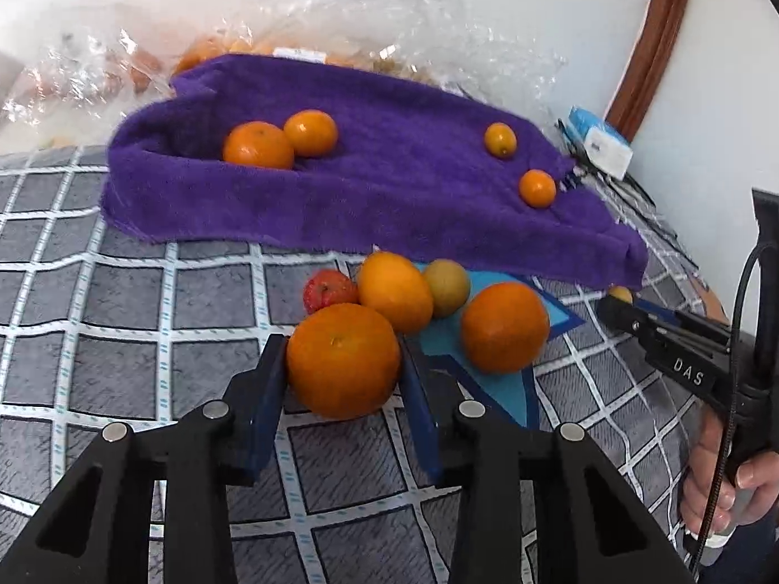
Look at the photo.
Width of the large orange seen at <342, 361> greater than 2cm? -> Yes
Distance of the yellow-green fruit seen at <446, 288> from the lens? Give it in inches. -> 5.9in
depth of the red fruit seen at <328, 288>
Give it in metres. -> 0.139m
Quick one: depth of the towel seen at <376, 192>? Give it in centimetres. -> 15.8cm
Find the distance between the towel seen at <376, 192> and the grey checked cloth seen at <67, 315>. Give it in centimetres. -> 15.5cm
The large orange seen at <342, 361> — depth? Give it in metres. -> 0.099m
